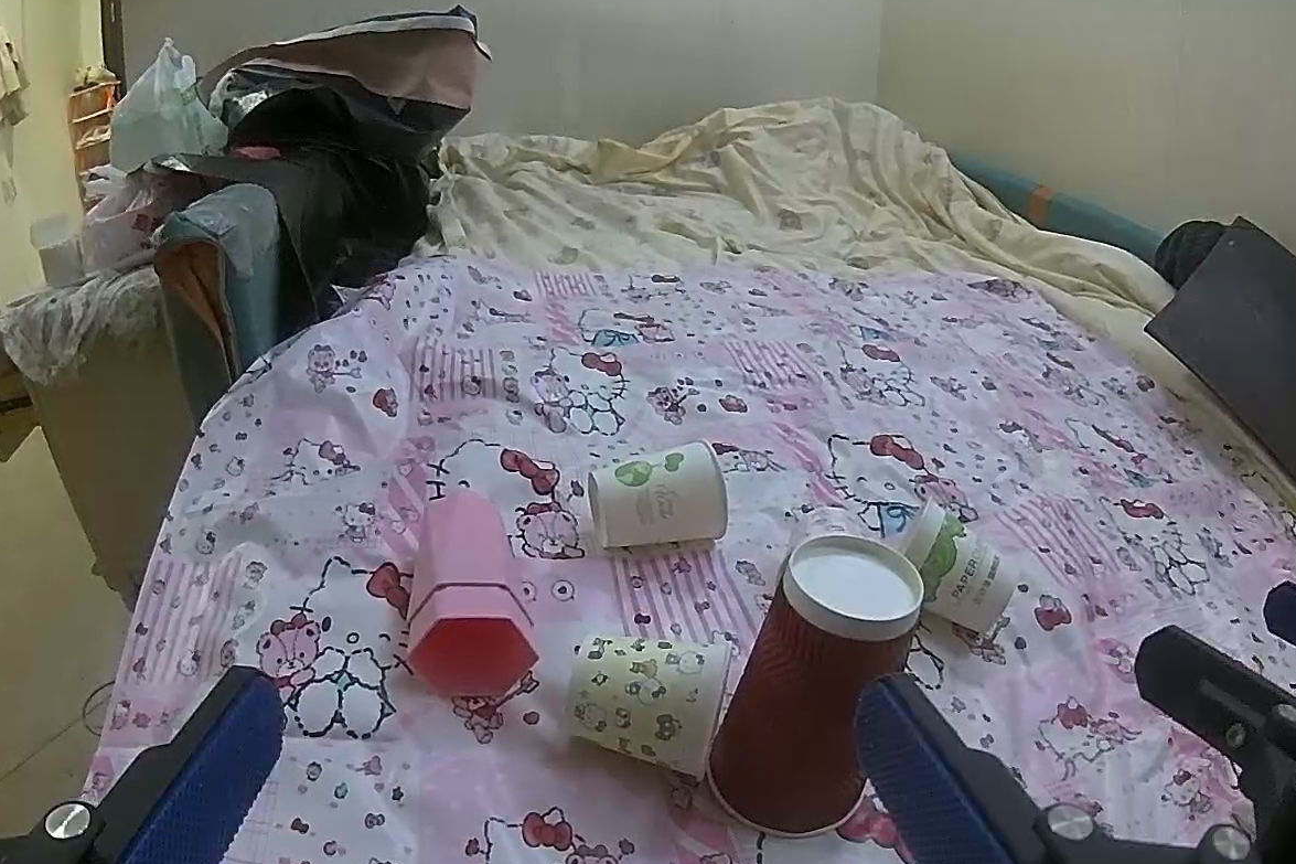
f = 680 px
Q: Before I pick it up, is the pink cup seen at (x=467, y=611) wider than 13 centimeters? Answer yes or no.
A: No
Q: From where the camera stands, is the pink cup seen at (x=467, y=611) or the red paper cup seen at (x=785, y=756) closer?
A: The red paper cup
